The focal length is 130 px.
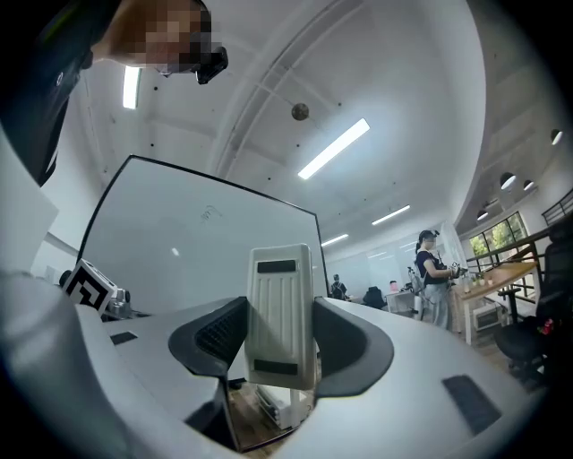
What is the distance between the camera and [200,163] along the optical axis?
7.442ft

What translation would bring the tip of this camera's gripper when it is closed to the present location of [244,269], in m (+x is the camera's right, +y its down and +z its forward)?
(-0.167, 0.116, 0.445)

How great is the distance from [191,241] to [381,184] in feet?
14.891

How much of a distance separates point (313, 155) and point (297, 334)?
2.976 metres

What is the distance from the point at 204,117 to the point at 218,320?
255.7cm

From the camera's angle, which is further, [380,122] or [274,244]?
[380,122]

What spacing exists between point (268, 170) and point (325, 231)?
3.671m

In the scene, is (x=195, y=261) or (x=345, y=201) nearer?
(x=195, y=261)

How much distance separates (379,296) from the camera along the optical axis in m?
3.644

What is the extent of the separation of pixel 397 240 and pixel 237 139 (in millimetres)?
5363

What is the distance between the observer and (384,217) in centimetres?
379.7

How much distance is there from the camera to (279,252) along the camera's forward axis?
112mm

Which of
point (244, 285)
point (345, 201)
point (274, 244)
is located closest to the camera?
point (244, 285)

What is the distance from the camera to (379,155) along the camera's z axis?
2.511 m

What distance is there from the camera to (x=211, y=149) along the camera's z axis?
6.704 ft

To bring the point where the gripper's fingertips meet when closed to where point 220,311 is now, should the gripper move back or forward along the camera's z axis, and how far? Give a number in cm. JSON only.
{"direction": "back", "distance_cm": 2.9}

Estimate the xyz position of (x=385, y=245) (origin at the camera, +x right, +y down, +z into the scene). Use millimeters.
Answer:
(3545, 548, 4148)

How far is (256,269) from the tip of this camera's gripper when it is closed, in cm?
2.6

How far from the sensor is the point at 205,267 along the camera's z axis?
0.460 m

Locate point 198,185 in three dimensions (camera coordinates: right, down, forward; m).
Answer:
(-0.410, -0.210, 0.555)

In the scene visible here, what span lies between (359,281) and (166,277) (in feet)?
17.821

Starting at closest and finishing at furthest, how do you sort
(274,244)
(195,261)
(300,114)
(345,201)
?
1. (195,261)
2. (274,244)
3. (300,114)
4. (345,201)

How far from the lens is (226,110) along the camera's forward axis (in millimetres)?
1499

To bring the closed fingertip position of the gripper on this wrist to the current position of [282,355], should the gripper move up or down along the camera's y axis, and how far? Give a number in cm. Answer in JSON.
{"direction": "down", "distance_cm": 4.2}

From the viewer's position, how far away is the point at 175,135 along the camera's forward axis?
1593mm

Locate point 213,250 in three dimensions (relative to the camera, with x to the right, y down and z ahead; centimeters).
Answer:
(-28.9, 8.4, 50.2)
